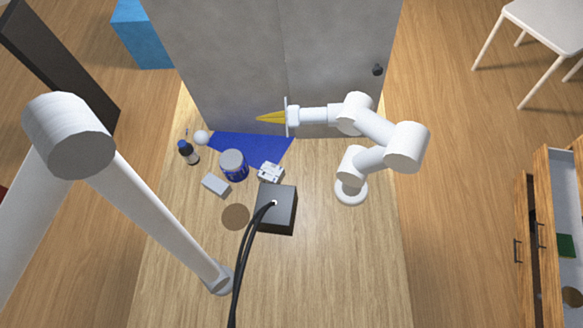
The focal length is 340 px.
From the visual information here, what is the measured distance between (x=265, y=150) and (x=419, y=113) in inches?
51.48

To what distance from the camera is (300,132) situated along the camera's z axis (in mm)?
1144

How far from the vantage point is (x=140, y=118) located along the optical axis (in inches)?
89.12

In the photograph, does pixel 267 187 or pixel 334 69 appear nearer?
pixel 334 69

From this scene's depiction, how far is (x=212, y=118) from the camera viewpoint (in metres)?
1.156

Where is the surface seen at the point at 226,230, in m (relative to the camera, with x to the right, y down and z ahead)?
(-0.205, 0.207, 1.052)

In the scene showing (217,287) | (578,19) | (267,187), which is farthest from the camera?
(578,19)

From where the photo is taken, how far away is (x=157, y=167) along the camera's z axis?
6.799 ft

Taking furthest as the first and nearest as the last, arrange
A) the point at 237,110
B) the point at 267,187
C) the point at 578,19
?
the point at 578,19, the point at 237,110, the point at 267,187

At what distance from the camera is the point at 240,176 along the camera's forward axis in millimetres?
1089

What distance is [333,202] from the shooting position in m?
1.064

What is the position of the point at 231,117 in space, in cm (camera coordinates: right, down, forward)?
(-20.3, -15.7, 113.6)

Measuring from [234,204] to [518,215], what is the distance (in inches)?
58.03

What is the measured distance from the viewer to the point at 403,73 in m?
2.256

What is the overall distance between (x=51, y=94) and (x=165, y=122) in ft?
6.554

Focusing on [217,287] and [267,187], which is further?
[267,187]

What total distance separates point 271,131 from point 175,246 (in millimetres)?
652

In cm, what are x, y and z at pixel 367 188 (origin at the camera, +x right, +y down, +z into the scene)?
(23.5, 7.5, 104.0)

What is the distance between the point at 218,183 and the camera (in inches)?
42.41

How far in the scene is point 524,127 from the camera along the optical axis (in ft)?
6.534

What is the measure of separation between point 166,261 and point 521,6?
214.2 centimetres

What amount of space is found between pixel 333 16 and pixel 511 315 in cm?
159.4
